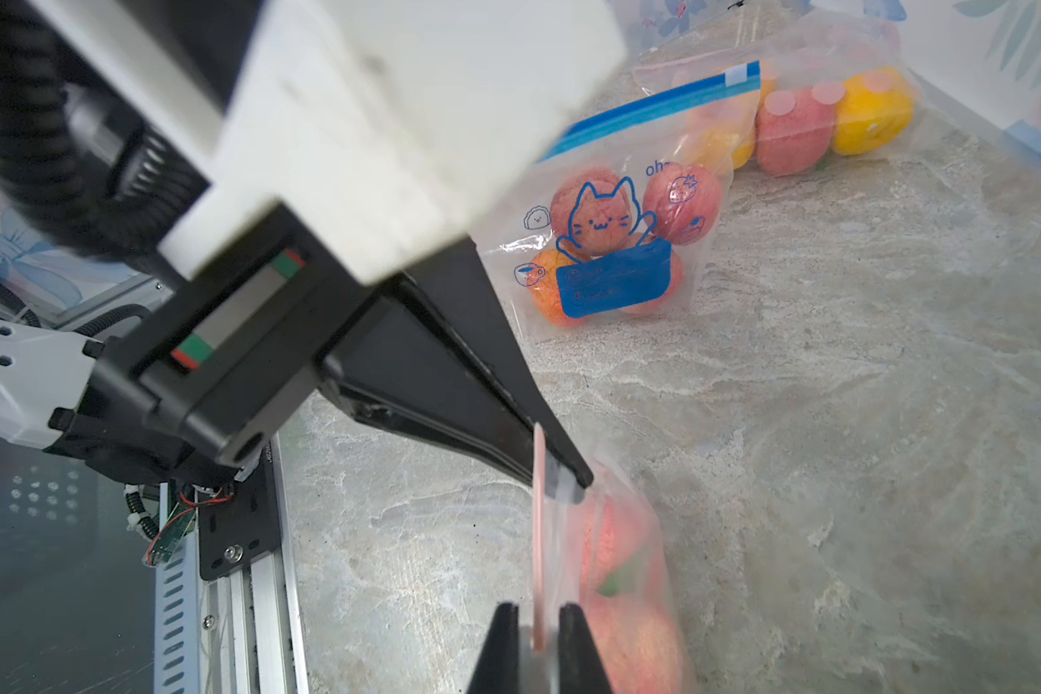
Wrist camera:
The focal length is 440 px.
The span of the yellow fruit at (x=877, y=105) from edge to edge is 7 cm.
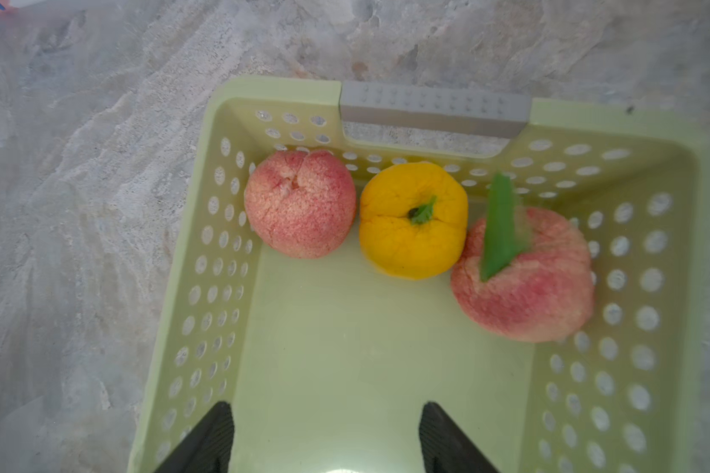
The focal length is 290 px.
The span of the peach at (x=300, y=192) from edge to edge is 6 cm.
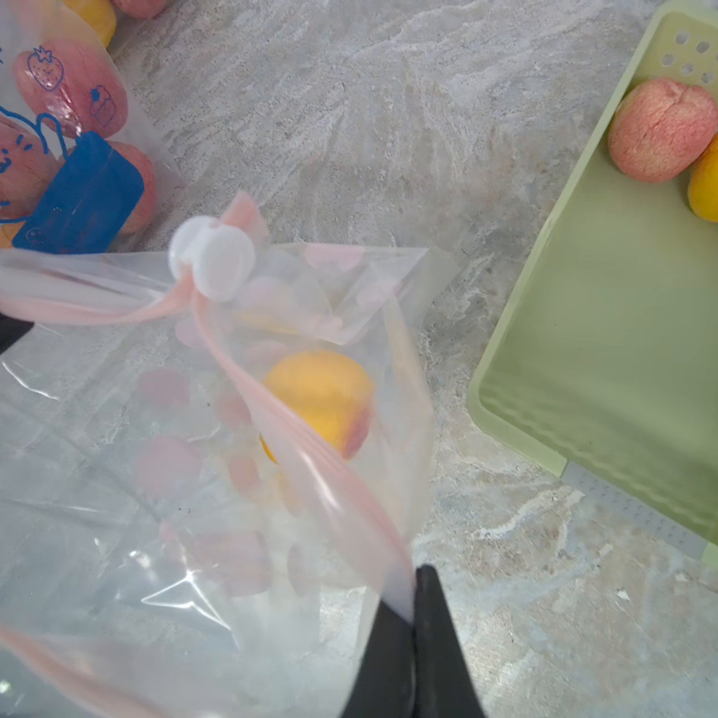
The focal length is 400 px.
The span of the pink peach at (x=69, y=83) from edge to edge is 6 cm.
